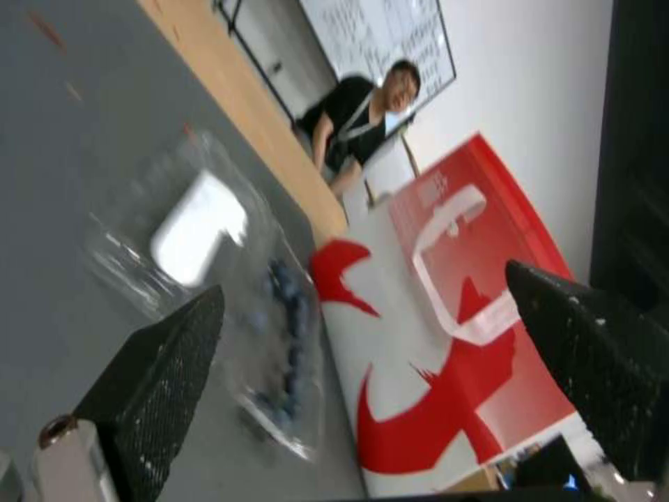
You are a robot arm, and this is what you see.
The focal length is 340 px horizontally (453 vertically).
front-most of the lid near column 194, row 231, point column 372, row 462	The lid near column 194, row 231
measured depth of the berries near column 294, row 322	40.3 centimetres
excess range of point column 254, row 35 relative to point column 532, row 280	247.6 centimetres
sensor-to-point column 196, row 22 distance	53.2 centimetres
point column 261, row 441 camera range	27.3 centimetres
